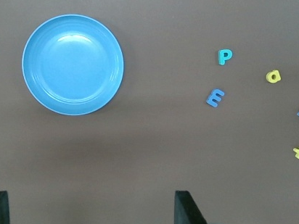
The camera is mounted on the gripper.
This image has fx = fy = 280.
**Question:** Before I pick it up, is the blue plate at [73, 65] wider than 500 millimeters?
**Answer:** no

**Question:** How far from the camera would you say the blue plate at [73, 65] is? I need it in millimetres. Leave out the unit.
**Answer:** 568

